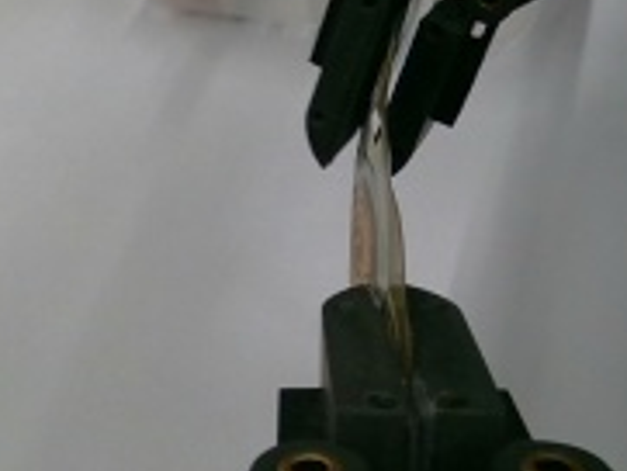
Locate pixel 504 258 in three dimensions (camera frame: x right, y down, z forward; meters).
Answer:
(0.081, 0.010, 0.322)

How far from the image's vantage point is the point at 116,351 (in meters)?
0.314

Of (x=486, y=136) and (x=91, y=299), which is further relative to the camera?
(x=486, y=136)

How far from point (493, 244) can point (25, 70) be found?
10.60 inches

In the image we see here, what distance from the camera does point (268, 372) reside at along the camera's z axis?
0.990 ft

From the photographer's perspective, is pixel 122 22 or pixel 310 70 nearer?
pixel 310 70

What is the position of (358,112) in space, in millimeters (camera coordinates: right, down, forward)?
(10, -27, 171)

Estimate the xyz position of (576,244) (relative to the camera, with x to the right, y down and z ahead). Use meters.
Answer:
(0.112, 0.004, 0.323)

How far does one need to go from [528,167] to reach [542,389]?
110 millimetres

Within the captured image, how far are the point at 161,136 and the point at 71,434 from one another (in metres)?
0.156

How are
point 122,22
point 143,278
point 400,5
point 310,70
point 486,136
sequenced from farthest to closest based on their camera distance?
point 122,22 > point 310,70 > point 486,136 > point 143,278 > point 400,5

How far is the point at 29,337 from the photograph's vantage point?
321 mm

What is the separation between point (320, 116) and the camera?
6.87 inches

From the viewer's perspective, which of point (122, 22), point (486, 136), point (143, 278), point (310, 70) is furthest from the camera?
point (122, 22)

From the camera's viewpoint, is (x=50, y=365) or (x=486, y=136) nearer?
(x=50, y=365)

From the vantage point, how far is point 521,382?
0.289 meters

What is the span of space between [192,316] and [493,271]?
12.9 cm

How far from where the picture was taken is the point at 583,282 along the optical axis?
31.2 centimetres

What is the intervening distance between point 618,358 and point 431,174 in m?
0.117

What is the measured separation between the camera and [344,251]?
1.089 feet

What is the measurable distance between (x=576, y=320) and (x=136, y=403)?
7.12 inches

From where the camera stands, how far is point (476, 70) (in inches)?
6.61

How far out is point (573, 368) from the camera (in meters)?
0.290
